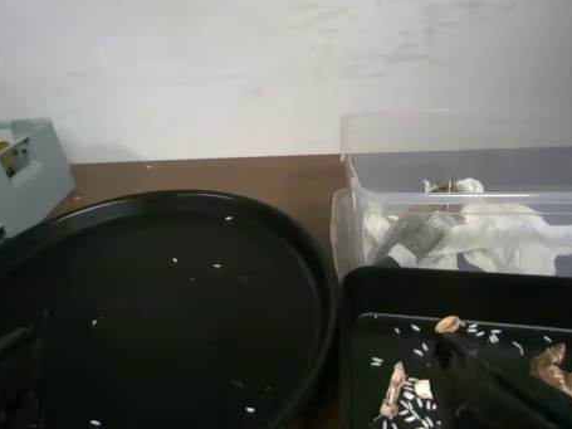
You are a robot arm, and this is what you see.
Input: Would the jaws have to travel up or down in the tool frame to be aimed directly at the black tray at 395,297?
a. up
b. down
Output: b. down
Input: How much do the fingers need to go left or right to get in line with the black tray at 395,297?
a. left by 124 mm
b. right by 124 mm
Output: b. right by 124 mm
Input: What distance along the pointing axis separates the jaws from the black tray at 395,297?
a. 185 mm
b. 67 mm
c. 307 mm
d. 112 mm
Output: a. 185 mm
